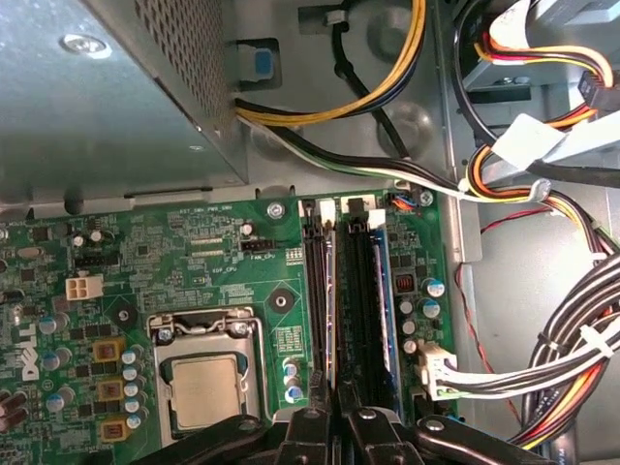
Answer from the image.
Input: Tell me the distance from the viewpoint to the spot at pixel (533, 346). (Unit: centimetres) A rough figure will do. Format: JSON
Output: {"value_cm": 20}
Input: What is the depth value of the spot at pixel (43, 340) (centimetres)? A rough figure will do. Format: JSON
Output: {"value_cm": 18}
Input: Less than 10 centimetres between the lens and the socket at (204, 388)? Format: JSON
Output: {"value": false}
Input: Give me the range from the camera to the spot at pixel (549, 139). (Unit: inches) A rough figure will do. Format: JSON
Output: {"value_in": 4}
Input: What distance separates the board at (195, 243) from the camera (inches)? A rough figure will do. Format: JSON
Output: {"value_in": 7}
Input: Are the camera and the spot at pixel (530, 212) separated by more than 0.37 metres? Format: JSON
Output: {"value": false}
